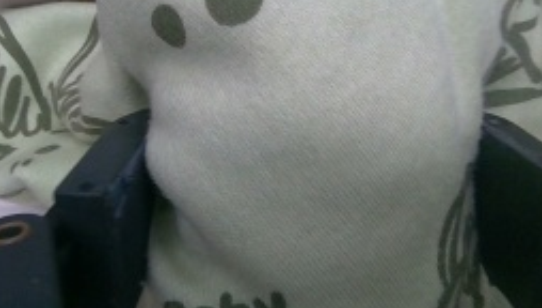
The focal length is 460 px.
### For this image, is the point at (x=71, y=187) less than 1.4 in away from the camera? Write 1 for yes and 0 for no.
0

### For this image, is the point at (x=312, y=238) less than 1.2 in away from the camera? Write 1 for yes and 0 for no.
0

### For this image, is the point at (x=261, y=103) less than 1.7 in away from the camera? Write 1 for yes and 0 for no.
0

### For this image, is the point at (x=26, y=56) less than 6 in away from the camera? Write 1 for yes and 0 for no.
1

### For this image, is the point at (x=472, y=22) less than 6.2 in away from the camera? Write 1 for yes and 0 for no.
1

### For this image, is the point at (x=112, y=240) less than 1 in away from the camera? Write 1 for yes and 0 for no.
0

